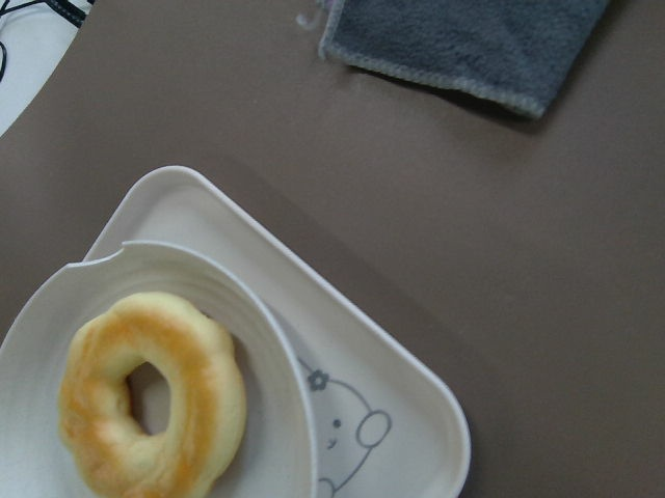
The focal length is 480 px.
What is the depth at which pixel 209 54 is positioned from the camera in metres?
0.27

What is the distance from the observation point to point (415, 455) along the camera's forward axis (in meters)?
0.20

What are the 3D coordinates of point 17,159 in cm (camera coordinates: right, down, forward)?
(-21.3, -6.0, 32.3)

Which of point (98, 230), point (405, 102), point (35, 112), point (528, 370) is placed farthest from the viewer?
point (35, 112)

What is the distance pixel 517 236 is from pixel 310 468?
13.7 centimetres

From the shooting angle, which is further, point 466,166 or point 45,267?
point 45,267

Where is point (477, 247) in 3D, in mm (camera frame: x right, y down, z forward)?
(61, 0, 205)

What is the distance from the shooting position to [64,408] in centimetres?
24.7

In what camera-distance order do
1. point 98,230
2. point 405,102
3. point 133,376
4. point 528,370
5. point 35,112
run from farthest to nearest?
point 35,112 → point 98,230 → point 133,376 → point 405,102 → point 528,370

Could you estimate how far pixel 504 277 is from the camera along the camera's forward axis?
0.20m

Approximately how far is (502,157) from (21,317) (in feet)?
0.89

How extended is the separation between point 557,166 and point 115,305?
21.3 cm

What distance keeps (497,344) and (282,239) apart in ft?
0.36

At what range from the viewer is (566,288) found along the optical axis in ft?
0.63

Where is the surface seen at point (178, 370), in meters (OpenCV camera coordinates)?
(-0.071, 0.056, 0.218)

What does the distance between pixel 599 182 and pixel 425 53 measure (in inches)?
3.67

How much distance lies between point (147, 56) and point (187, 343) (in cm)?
17.9

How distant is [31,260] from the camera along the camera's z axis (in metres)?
0.31

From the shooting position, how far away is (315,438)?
21.7cm

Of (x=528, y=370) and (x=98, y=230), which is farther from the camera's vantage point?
(x=98, y=230)

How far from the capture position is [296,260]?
0.766 feet

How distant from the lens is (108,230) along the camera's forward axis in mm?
276

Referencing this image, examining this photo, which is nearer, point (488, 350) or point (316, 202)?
point (488, 350)
